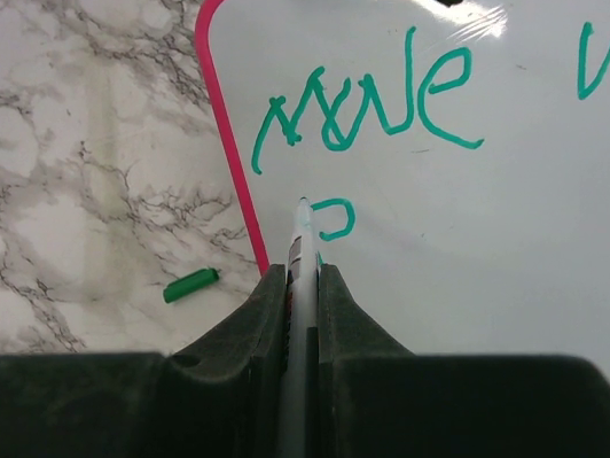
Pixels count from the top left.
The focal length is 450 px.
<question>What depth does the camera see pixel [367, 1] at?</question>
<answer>18 centimetres.</answer>
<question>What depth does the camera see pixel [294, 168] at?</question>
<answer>20 centimetres.</answer>
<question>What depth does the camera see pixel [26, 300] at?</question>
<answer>37 centimetres.</answer>
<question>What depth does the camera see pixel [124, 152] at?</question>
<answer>38 centimetres.</answer>
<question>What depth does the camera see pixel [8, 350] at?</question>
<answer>36 centimetres.</answer>
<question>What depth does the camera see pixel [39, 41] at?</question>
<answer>42 centimetres.</answer>
